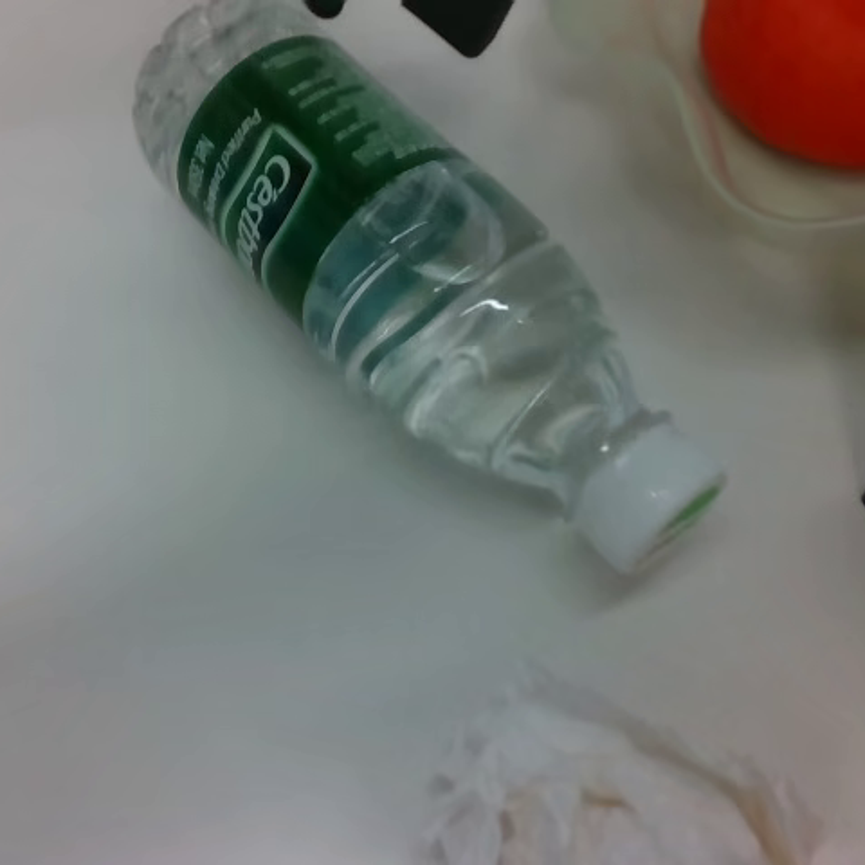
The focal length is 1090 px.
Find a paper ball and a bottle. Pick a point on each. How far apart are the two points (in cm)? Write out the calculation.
Paper ball: at (608, 793), depth ≈ 23.7 cm
Bottle: at (411, 345), depth ≈ 23.6 cm
Offset in the image plane ≈ 10.6 cm
Depth offset = 23.7 - 23.6 = 0.1 cm
Distance = sqrt(offset in the image plane^2 + depth offset^2) = sqrt(10.6^2 + 0.1^2) = 10.6 cm
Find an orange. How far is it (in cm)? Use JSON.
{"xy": [842, 71], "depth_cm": 29.4}
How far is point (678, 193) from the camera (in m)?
0.319
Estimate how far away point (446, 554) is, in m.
0.265
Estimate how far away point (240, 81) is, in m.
0.261
